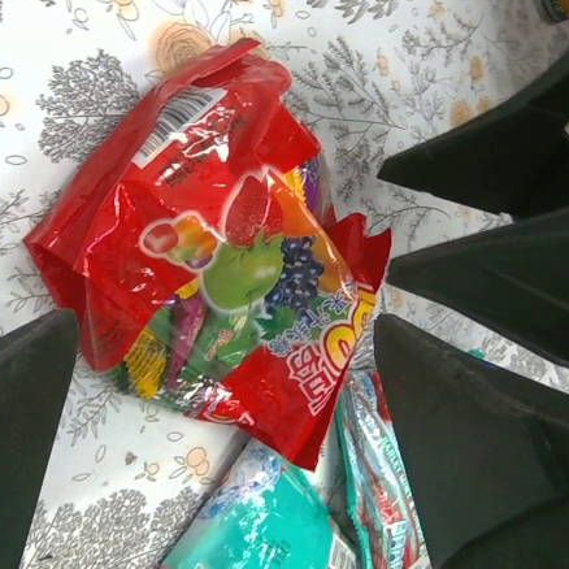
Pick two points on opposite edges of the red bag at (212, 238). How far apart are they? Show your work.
Physical span ≈ 14.1 cm
Edges: (104, 143), (349, 358)
Span in pixels = sqrt((349 - 104)^2 + (358 - 143)^2) = 326 px
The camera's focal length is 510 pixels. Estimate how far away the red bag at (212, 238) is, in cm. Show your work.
Distance = focal length * physical span / span in pixels = 510 * 14.1 / 326 = 22.1 cm
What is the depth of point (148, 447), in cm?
24.2
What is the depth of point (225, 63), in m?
0.210
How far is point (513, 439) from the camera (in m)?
0.077
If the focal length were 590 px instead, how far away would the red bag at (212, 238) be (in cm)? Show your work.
Distance = focal length * physical span / span in pixels = 590 * 14.1 / 326 = 25.5 cm
